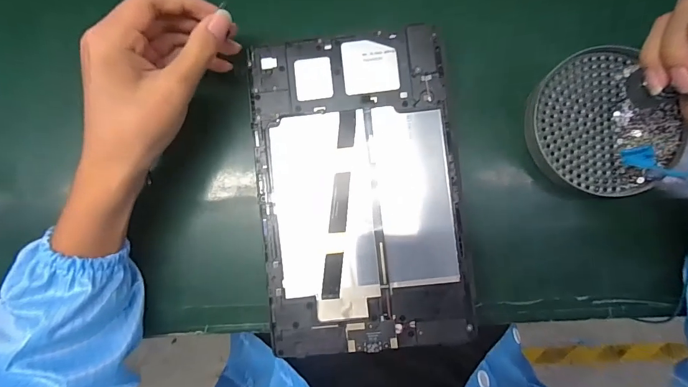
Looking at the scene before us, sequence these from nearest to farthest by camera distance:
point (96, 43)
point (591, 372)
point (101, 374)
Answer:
point (96, 43)
point (101, 374)
point (591, 372)

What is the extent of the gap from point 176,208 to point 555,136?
32.9 cm

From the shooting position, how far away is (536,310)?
0.31 m

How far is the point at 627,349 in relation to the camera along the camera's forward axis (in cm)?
99.1

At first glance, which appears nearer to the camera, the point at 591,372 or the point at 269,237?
the point at 269,237

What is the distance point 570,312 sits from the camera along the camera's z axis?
30.7 cm

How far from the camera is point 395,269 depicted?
29.0 cm

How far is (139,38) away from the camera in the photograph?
24.0cm

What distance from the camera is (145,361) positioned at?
1.10m

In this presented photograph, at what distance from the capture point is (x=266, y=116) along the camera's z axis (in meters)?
0.30

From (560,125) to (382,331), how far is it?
0.694 ft

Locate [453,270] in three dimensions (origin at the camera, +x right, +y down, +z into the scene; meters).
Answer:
(0.081, 0.057, 0.285)

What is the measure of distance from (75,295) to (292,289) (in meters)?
0.15

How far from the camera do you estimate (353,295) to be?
290 millimetres

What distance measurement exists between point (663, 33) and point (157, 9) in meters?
0.30

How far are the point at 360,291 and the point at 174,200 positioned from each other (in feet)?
0.63

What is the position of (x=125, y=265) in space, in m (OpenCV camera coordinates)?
(-0.165, 0.054, 0.292)

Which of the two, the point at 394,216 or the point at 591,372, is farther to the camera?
the point at 591,372

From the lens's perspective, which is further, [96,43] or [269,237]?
[269,237]

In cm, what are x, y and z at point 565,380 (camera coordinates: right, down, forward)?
(60.8, 51.2, 105.7)

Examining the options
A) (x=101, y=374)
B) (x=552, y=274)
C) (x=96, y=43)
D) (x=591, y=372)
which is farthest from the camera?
(x=591, y=372)

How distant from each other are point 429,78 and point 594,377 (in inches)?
43.44

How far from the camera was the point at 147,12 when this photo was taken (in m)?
0.24
